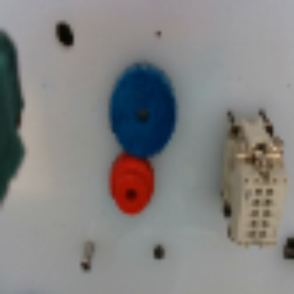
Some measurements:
Can I get the width of the blue gear @ x=141, y=106? Measure in inches.
Roughly 2.5 in.
What's the depth to the blue gear @ x=141, y=106? Measure in inches.
That's 10.4 in.
Give me a length estimate for the blue gear @ x=141, y=106. Measure in inches.
About 3.7 in.
